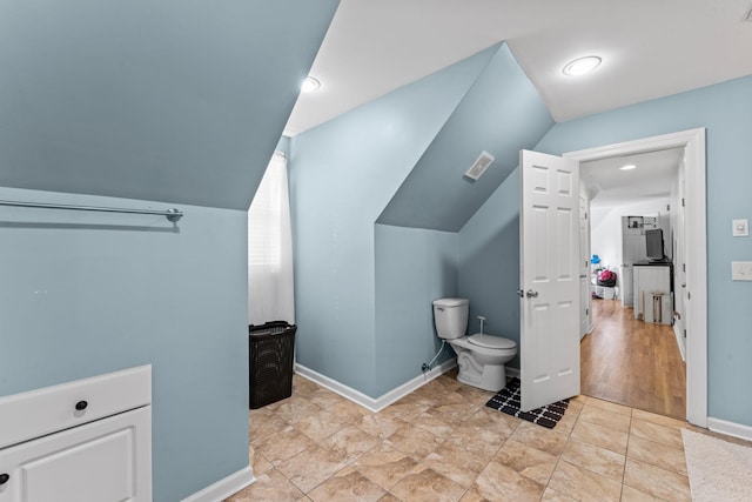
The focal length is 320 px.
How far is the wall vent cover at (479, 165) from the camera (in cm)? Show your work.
Opposite edges: (490, 153), (470, 178)
Real size ≈ 27.2 cm
Size in pixels = √((490 − 470)² + (178 − 153)²) = 32 px
Distance = focal length × real size ÷ size in pixels = 320 × 27.2 ÷ 32 = 272.0 cm
